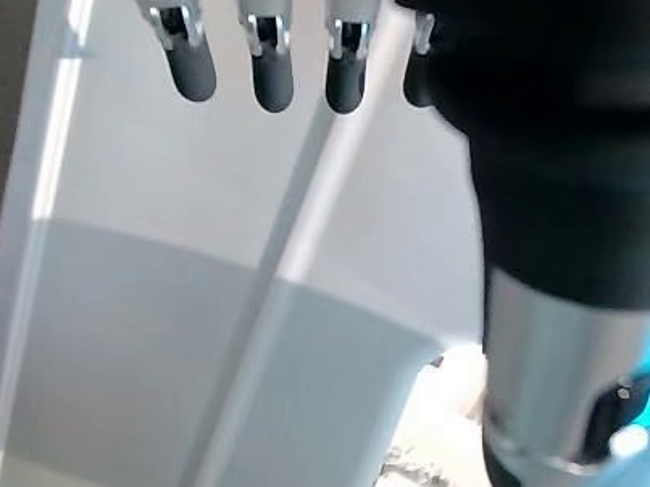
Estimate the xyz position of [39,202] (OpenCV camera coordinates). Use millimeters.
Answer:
(-140, -20, 250)

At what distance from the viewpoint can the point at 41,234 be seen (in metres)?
0.257

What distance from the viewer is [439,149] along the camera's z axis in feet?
0.633

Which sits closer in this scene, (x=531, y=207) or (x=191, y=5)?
(x=531, y=207)

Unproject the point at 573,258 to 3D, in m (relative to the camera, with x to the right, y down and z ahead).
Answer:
(0.030, 0.002, 0.060)

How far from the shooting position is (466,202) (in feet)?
0.634

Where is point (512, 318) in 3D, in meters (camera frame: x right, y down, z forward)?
(0.027, 0.011, 0.071)

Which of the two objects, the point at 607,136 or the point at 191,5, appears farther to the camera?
the point at 191,5

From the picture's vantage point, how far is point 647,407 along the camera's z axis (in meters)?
0.072

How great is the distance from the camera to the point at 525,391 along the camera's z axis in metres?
0.076

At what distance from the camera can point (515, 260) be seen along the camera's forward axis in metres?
0.066

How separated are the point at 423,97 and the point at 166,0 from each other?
0.081 metres

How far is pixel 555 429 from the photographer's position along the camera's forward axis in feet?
0.252

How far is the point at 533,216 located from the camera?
0.197ft

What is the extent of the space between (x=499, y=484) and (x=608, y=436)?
0.078 ft

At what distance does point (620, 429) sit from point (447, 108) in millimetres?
55

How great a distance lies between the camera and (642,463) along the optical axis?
0.177 meters

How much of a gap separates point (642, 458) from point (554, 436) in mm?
134
